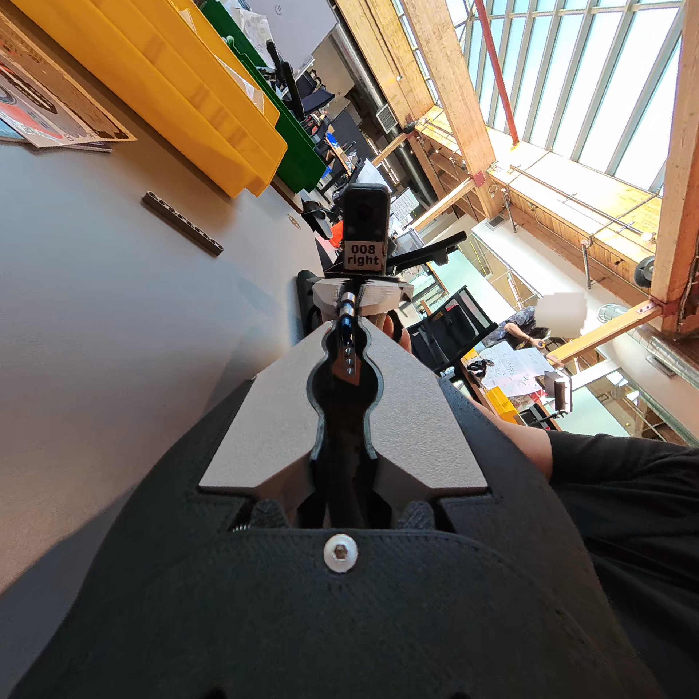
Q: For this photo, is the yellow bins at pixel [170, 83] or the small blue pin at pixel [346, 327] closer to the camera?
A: the small blue pin
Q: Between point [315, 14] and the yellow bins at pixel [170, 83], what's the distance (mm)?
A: 3676 mm
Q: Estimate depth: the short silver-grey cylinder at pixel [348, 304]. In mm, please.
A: 157 mm
